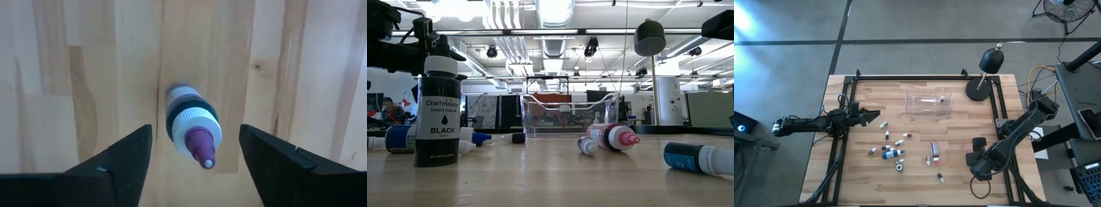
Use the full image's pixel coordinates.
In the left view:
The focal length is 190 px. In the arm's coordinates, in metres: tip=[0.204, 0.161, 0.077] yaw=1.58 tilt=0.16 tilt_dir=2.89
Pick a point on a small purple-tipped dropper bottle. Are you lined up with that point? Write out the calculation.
Small purple-tipped dropper bottle: at (191, 126)
Where the gripper would land: (200, 134)
Error right in the picture ~ -0.006 m
Error up in the picture ~ 0.008 m
Picture right, in the arm's axes = (cos(yaw), sin(yaw)) = (cos(1.58), sin(1.58)) = (-0.009, 1.000)
Picture up, in the arm's axes = (-sin(yaw), cos(yaw)) = (-1.000, -0.009)
Move = error right * picture right + error up * picture up = -0.006 * (-0.009, 1.000) + 0.008 * (-1.000, -0.009) = (-0.008, -0.006) m
New position = tip + move = (0.204, 0.161) + (-0.008, -0.006) = (0.196, 0.155) m
Length of the move = sqrt((-0.008)**2 + (-0.006)**2) = 0.010 m
Lined up (within 0.02 m)? 0.010 < 0.02, so yes
